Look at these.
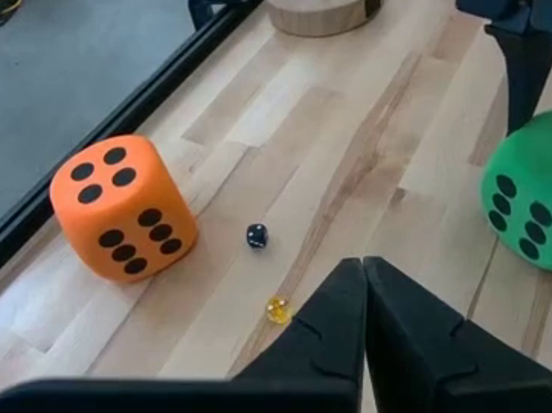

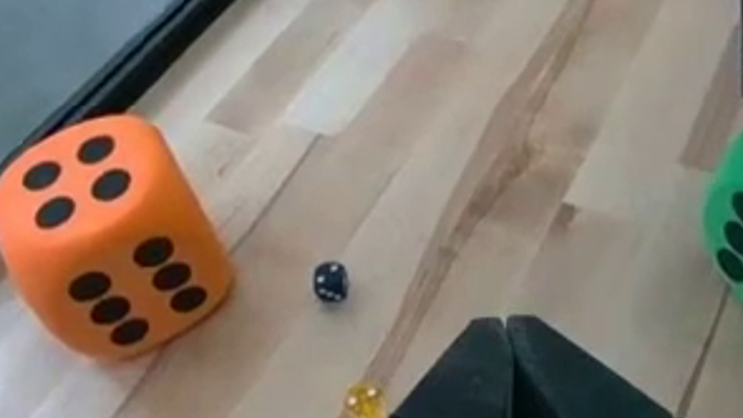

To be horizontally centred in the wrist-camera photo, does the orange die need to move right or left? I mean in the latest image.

Right

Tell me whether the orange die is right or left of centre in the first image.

Left

